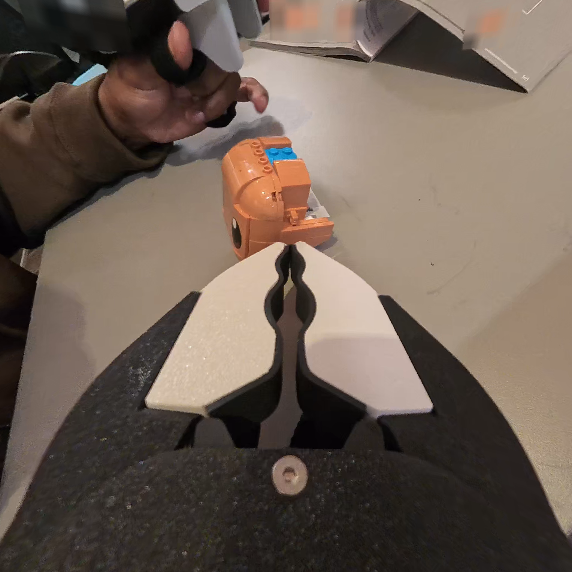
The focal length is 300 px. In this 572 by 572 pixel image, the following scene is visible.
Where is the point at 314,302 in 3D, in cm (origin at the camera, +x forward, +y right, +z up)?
(9.3, 0.9, -0.5)

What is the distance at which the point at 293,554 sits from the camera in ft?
0.146

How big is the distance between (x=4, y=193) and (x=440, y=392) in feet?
1.421

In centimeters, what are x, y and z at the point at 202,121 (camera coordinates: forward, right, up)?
(25.1, -7.1, 14.3)

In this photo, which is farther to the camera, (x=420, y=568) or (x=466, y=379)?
(x=466, y=379)

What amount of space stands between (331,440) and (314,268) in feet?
0.284

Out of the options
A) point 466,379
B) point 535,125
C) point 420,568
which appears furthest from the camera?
point 535,125

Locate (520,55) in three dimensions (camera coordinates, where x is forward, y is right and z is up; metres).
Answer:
(0.177, 0.149, 0.146)

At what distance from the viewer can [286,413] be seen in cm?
15.9

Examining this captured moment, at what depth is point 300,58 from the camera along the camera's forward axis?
11.62 inches

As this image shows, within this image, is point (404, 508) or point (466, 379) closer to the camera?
point (404, 508)

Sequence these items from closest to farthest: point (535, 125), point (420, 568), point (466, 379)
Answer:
1. point (420, 568)
2. point (466, 379)
3. point (535, 125)

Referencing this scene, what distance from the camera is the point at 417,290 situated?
157mm

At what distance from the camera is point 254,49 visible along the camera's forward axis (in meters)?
0.343

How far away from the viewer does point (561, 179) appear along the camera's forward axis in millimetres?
150

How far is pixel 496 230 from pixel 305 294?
0.396 feet

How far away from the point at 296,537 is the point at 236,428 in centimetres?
3.1

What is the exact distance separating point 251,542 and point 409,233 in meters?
0.162

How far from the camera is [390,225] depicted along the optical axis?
179 mm

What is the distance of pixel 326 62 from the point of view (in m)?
0.275

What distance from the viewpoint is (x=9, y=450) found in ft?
0.737

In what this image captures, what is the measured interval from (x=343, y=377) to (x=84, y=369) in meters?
0.228
